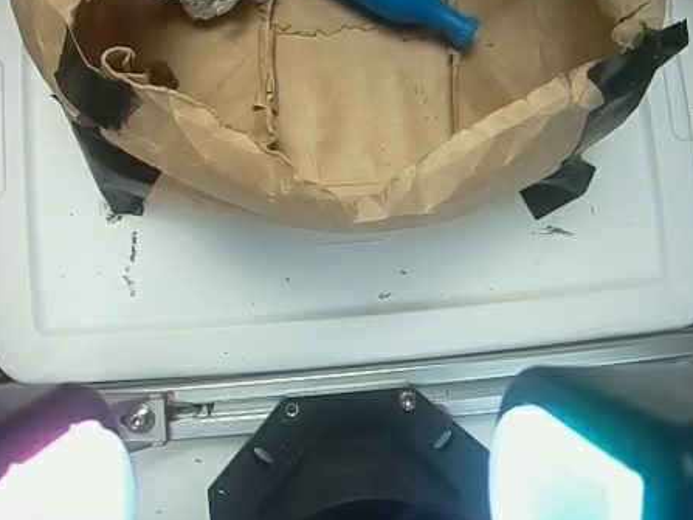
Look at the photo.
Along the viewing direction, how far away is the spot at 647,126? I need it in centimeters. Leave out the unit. 30.7
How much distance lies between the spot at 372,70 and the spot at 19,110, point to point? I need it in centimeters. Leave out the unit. 21.0
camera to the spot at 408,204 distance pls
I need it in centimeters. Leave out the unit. 19.1
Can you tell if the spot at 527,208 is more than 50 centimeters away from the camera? no
